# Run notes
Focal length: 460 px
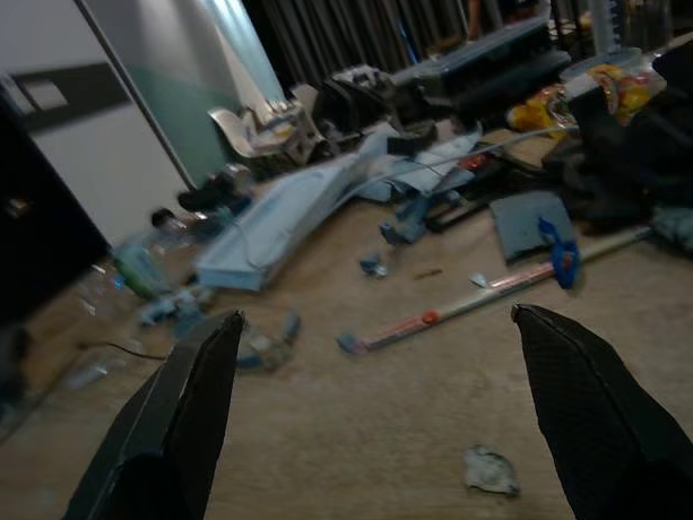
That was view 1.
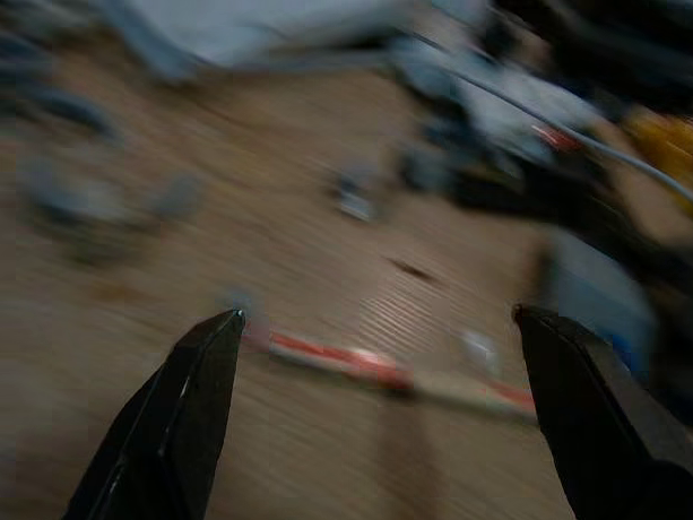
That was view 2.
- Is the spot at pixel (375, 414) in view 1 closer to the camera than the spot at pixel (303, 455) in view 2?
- no
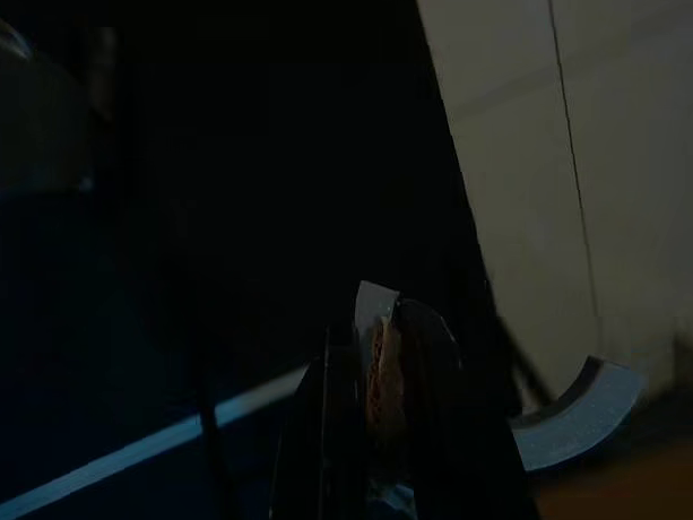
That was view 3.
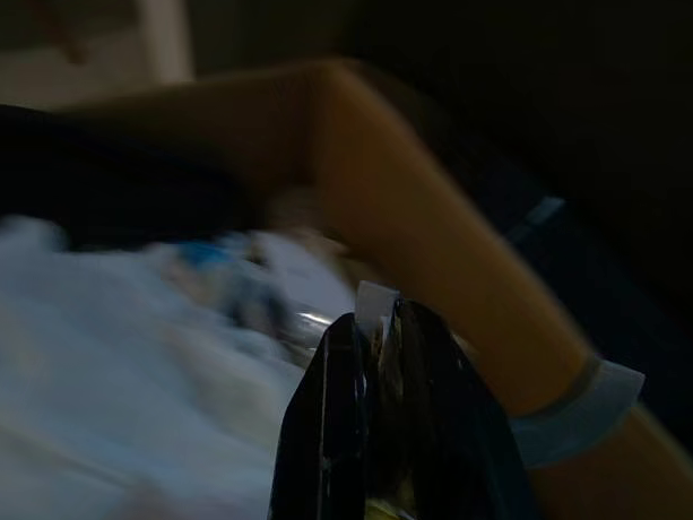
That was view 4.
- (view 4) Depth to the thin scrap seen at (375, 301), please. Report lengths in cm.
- 10.6 centimetres
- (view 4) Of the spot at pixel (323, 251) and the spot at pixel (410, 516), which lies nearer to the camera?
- the spot at pixel (410, 516)
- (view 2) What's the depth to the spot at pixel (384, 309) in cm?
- 18.8 centimetres
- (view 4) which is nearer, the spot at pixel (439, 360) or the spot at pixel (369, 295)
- the spot at pixel (439, 360)
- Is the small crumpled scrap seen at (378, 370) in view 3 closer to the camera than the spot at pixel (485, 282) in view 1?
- yes
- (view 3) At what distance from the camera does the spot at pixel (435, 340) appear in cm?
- 8.7 centimetres
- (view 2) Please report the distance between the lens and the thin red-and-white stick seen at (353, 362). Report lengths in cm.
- 16.2 centimetres
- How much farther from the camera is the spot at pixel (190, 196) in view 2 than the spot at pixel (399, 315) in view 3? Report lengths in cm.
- 10.6 centimetres
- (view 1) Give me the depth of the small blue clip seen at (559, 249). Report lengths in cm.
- 30.1 centimetres
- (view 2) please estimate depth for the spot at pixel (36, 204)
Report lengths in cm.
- 17.5 centimetres
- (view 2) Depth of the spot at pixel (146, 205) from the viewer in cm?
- 19.3 centimetres
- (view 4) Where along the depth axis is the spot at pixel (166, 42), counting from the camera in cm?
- 82.9 centimetres
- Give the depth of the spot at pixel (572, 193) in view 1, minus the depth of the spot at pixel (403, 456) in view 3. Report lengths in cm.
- 26.3 centimetres
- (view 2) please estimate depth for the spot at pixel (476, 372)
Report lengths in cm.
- 17.4 centimetres
